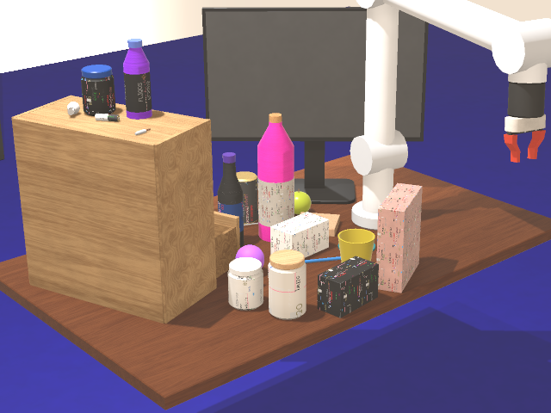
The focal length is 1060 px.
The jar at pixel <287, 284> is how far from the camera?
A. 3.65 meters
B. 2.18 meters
B. 2.18 meters

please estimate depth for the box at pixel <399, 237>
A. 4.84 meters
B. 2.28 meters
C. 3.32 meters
B. 2.28 meters

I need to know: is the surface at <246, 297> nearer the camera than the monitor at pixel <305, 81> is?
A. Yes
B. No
A. Yes

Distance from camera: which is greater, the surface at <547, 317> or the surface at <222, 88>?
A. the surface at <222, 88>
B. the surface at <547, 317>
B. the surface at <547, 317>

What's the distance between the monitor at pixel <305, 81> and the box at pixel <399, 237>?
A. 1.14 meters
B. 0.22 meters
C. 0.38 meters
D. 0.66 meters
D. 0.66 meters

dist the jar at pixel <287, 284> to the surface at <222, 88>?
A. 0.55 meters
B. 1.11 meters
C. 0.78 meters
C. 0.78 meters

